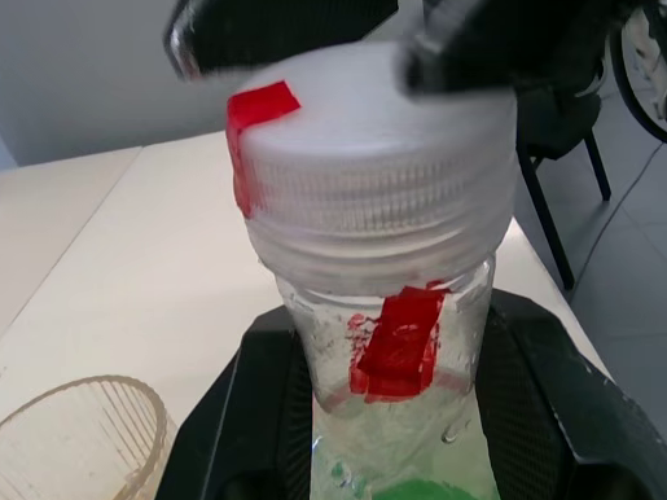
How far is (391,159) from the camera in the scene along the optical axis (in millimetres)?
53

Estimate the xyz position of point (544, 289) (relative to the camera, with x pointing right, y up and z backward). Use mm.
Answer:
(130, -24, -311)

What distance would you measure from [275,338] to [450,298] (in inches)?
1.02

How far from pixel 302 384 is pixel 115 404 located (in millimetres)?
149

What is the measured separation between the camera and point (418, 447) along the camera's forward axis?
0.087 m

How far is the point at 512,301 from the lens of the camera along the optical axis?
7.8cm

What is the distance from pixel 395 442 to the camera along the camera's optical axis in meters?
0.085

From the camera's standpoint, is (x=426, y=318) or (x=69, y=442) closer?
(x=426, y=318)

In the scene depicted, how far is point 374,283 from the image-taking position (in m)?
0.060

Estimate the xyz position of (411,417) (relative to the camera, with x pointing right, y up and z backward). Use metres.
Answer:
(0.012, -0.026, -0.080)

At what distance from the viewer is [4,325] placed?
397 millimetres

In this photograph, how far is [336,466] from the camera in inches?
3.85

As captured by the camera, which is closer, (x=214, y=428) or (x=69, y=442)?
(x=214, y=428)

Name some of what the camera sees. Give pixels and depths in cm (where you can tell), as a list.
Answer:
- cap [372, 148]: 5.3 cm
- glass [51, 469]

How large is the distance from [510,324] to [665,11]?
0.731 feet

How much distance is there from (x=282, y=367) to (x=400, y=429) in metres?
0.026

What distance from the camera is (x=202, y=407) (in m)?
0.065

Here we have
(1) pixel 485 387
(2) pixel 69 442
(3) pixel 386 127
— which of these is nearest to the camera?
(3) pixel 386 127
